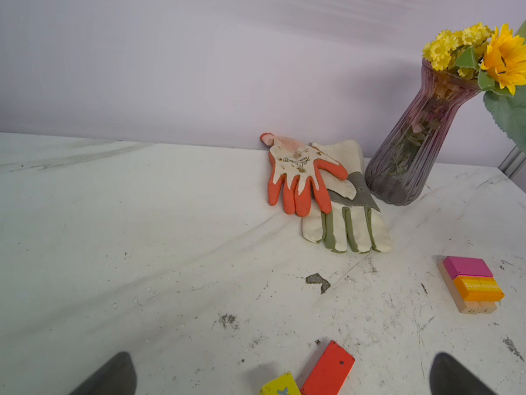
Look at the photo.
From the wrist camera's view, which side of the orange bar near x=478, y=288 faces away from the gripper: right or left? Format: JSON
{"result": "right"}

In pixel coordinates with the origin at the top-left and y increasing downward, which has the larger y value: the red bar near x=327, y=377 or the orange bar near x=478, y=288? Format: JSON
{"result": "the red bar"}

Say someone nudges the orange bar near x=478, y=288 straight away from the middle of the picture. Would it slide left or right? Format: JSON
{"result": "right"}

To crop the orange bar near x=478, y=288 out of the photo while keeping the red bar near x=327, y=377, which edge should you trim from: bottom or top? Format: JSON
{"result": "top"}

